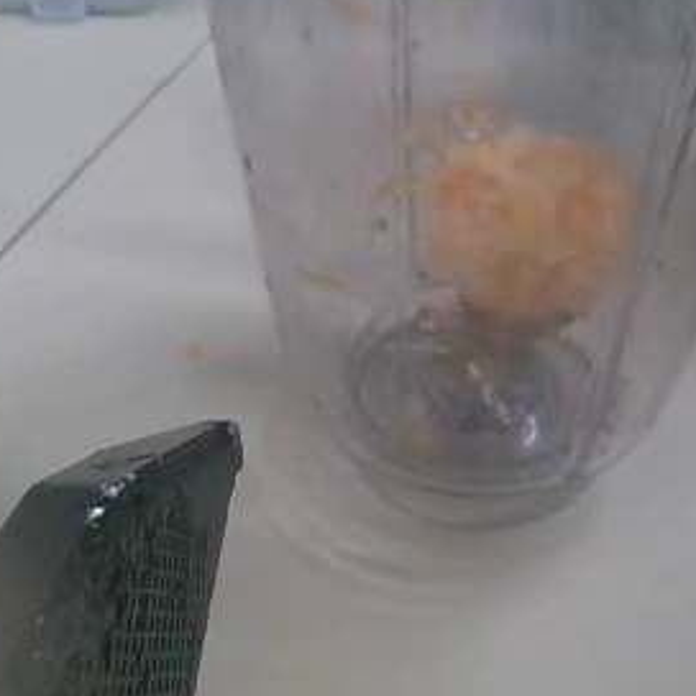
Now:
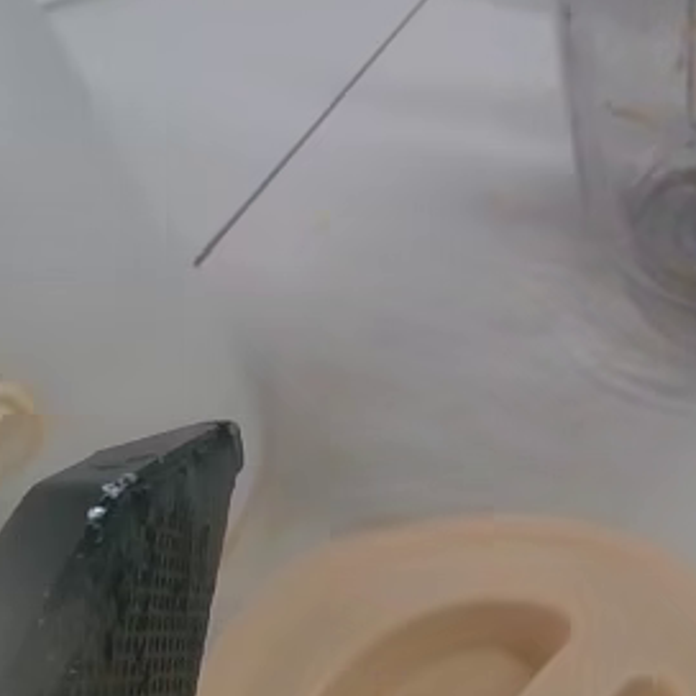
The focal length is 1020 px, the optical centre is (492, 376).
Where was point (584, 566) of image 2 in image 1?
out of view
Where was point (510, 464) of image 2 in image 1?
[219, 671]
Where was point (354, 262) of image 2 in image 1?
[33, 426]
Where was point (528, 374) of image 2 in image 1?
[241, 555]
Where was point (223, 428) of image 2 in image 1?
on the gripper
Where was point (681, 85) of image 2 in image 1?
[390, 238]
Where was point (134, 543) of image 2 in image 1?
on the gripper
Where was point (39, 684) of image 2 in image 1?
on the gripper
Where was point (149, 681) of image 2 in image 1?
on the gripper
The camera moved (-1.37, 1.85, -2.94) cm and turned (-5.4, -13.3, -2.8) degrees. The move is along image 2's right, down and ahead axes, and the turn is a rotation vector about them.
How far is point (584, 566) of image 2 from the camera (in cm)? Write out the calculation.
In image 1: out of view, so can't triangulate
Depth by eye ≈ 21.4 cm
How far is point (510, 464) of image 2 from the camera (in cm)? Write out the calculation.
In image 1: (219, 671)
Lens distortion: small
With the camera's turn undone = (219, 671) rotated by (5.4, 13.3, 2.8) degrees = (454, 554)
Disparity in y = 554 - 464 = 90 px
Pixels from centre = 554 - 376 = 178 px
Depth = (focal length * move down - pixels from centre * move ahead) / disparity = (1020 * 1.85 - 178 * (-2.94)) / 90 = (1887 - (-523.32)) / 90 = 2410.32 / 90 = 26.8 cm
